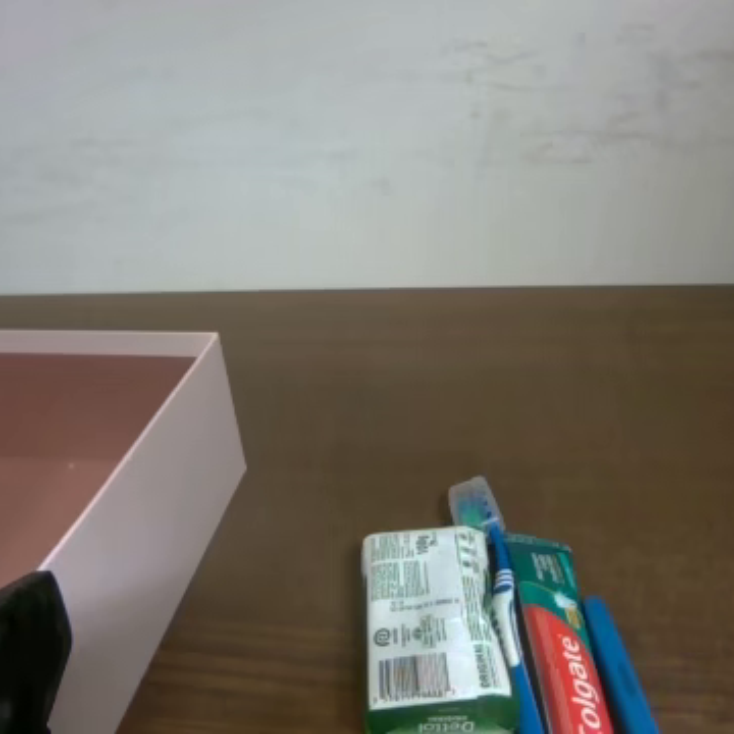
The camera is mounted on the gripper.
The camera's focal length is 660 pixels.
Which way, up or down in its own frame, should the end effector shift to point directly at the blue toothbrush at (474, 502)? Down
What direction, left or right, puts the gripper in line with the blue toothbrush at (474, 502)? Right
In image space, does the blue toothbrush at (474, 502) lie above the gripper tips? Yes
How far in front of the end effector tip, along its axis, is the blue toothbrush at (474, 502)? 21.4 cm
